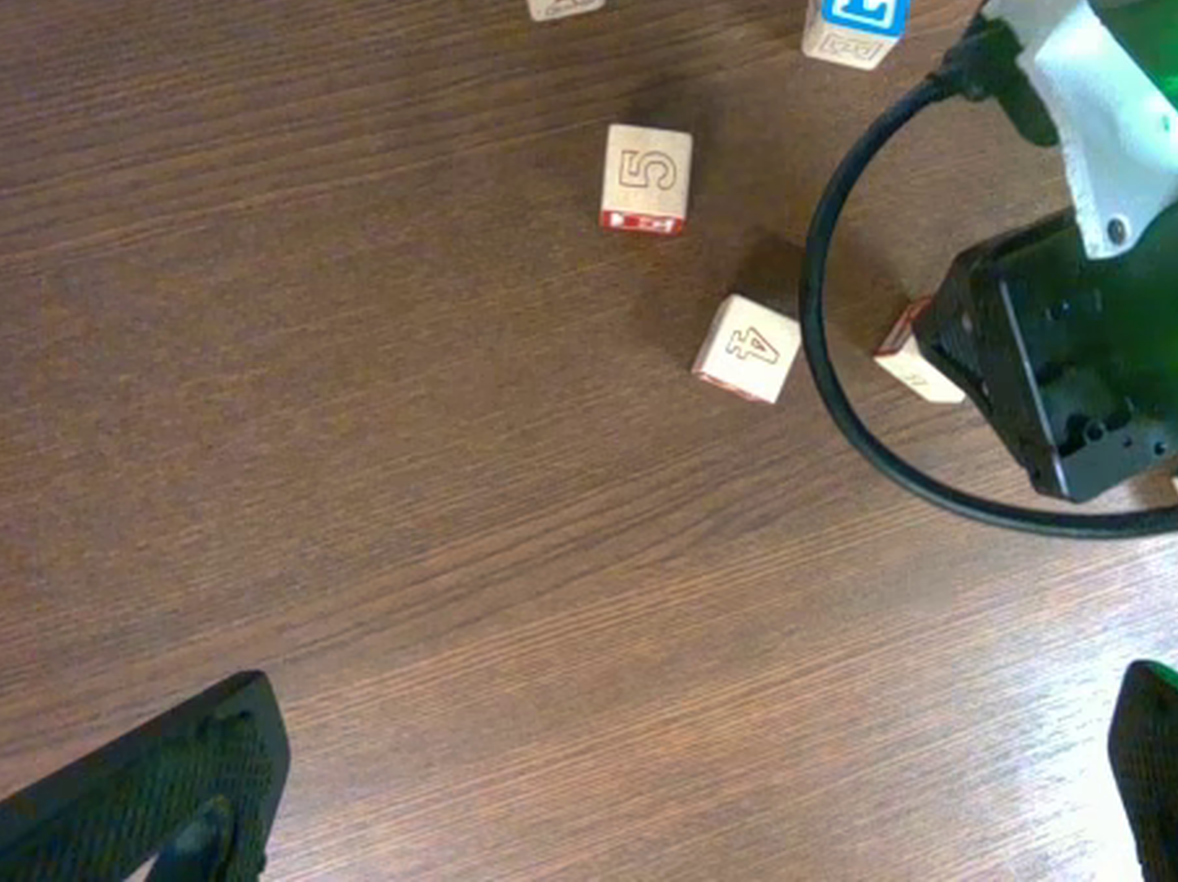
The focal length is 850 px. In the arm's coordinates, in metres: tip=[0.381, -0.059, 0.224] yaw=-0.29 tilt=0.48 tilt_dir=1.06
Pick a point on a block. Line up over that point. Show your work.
Block: pixel (745, 360)
Where the gripper would land: (634, 510)
Gap right in the picture ≈ 0.038 m
Gap up in the picture ≈ 0.056 m
Picture right, in the arm's axes = (cos(yaw), sin(yaw)) = (cos(-0.29), sin(-0.29)) = (0.958, -0.286)
Picture up, in the arm's axes = (-sin(yaw), cos(yaw)) = (0.286, 0.958)
Move = gap right · picture right + gap up · picture up = 0.038 · (0.958, -0.286) + 0.056 · (0.286, 0.958) = (0.052, 0.043) m
Target = tip + move = (0.381, -0.059) + (0.052, 0.043) = (0.433, -0.016) m
Length of the move = √(0.052² + 0.043²) = 0.067 m
Already lined up (within 0.02 m)? 0.067 ≥ 0.02, so no
